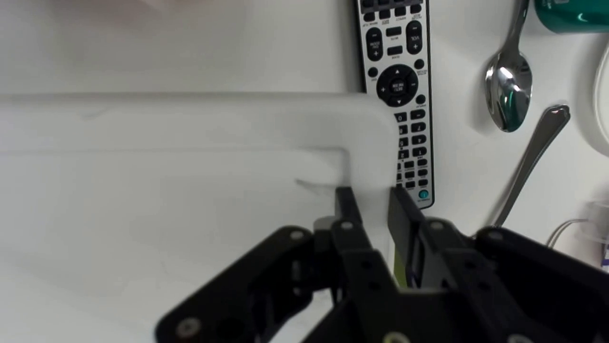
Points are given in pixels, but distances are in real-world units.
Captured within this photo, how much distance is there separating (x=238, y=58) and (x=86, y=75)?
111 mm

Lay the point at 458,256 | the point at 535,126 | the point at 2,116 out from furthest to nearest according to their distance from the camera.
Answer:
the point at 535,126, the point at 2,116, the point at 458,256

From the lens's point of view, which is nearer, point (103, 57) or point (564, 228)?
point (103, 57)

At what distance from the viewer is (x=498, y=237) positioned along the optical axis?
0.387 feet

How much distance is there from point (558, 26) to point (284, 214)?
23.4 cm

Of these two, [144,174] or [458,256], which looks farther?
[144,174]

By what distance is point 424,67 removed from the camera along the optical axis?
250 mm

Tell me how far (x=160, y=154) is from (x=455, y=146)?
9.19 inches

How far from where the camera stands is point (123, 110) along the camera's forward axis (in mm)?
147

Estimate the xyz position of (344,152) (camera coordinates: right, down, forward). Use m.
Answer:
(0.017, -0.010, 0.161)

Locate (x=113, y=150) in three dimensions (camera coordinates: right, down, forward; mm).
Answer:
(-86, -10, 155)

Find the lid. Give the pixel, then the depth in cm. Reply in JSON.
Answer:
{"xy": [190, 204], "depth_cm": 17.1}

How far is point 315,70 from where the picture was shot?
0.858 feet

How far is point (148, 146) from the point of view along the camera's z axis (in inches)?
6.10

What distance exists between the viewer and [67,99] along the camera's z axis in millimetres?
148

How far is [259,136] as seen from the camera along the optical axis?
6.16 inches

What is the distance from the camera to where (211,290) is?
0.307 feet

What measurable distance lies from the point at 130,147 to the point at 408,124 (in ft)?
0.631
